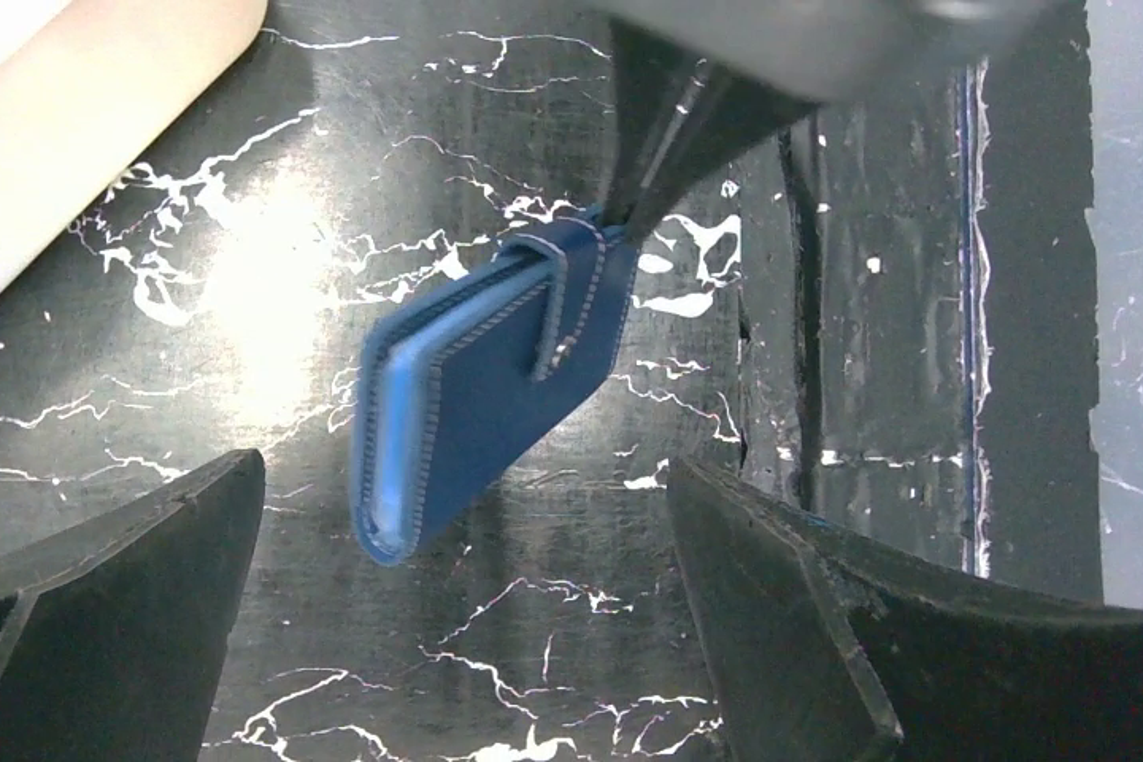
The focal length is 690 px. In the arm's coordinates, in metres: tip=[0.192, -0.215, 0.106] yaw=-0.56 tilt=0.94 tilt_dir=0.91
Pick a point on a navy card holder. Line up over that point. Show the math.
Navy card holder: pixel (491, 356)
Going straight down, the gripper lands at: (457, 467)
Gap right in the picture ~ 0.006 m
Gap up in the picture ~ 0.024 m
Picture right, in the arm's axes = (cos(yaw), sin(yaw)) = (cos(-0.56), sin(-0.56)) = (0.847, -0.531)
Picture up, in the arm's axes = (-sin(yaw), cos(yaw)) = (0.531, 0.847)
Move = gap right * picture right + gap up * picture up = 0.006 * (0.847, -0.531) + 0.024 * (0.531, 0.847) = (0.018, 0.017) m
Target = tip + move = (0.192, -0.215) + (0.018, 0.017) = (0.210, -0.198) m
Distance to move = sqrt(0.018**2 + 0.017**2) = 0.025 m
Lined up before the move (within 0.02 m)? 0.025 >= 0.02, so no
